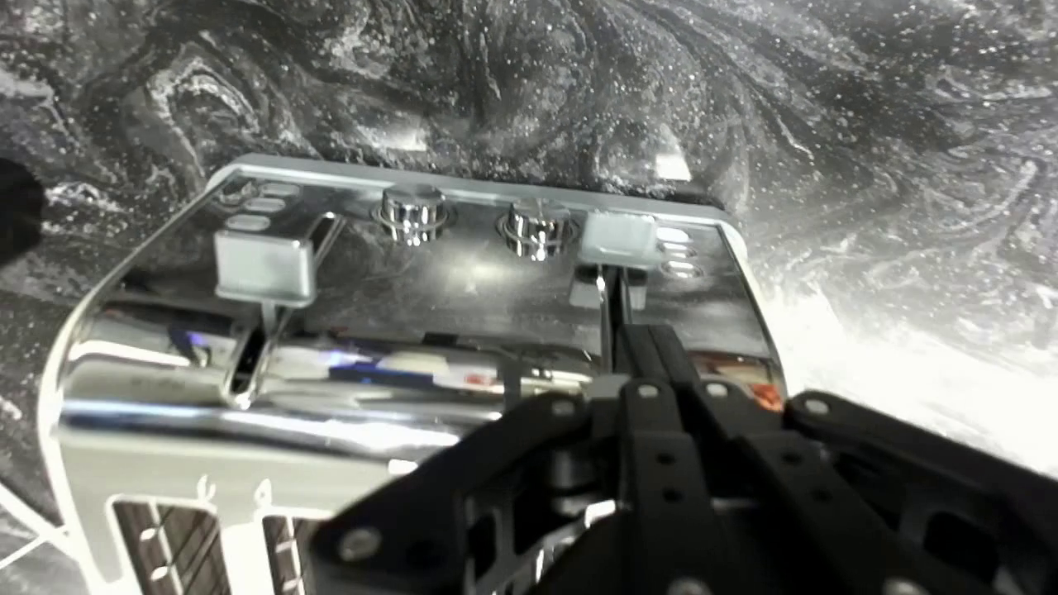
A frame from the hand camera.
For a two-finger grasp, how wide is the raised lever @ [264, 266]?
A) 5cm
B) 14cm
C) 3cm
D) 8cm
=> C
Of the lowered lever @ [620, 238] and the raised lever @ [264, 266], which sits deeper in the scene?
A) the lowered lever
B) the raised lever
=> A
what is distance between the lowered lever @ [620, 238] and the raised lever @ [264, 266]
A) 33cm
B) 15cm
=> B
